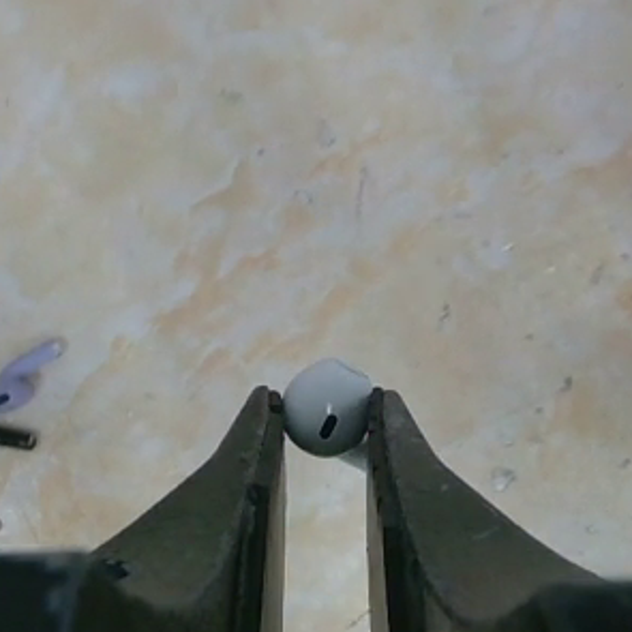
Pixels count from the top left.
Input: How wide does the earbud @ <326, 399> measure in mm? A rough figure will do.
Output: 14 millimetres
